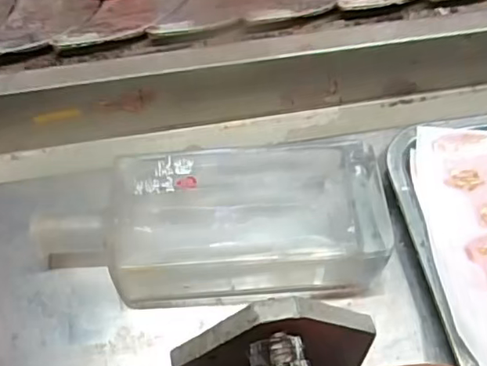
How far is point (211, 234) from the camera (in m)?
0.358
